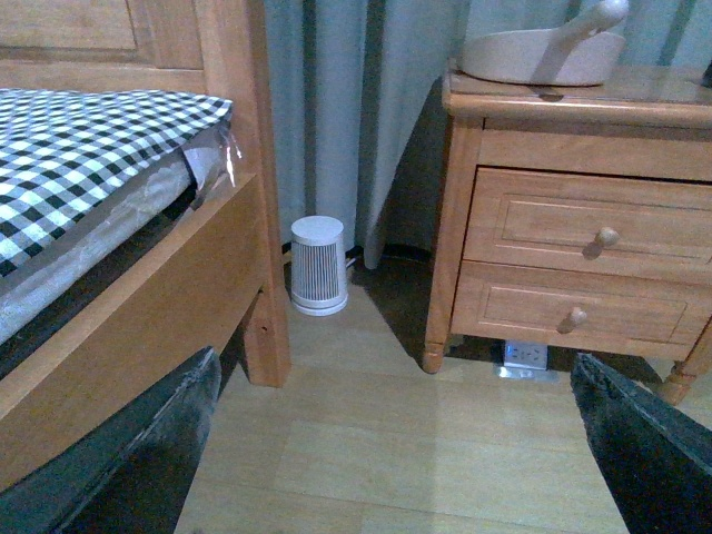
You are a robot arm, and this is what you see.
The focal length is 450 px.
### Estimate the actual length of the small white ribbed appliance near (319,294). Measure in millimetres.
216 mm

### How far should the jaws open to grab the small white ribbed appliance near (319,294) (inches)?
4.6 in

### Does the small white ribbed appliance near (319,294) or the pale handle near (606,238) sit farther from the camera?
the small white ribbed appliance

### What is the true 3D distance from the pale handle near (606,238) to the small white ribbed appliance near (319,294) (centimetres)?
56.9 cm

